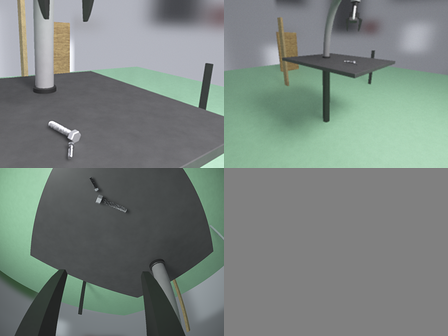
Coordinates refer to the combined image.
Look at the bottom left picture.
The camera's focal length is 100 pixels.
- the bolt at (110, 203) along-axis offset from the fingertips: 0.25 m
